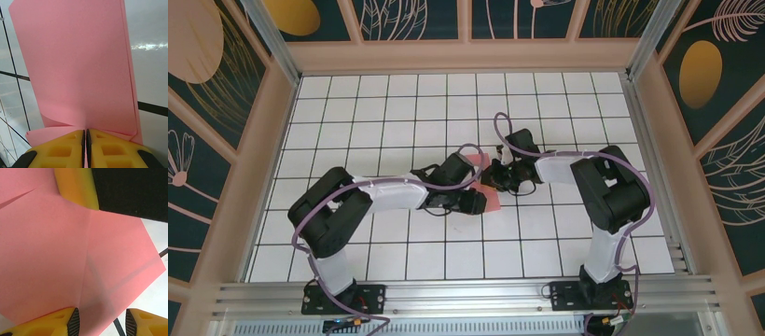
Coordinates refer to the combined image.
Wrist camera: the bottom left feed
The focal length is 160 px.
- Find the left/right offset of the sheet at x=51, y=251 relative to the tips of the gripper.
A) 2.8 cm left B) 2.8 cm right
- A
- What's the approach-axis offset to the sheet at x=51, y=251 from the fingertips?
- 1.1 cm
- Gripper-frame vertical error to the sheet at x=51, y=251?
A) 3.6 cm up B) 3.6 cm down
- A
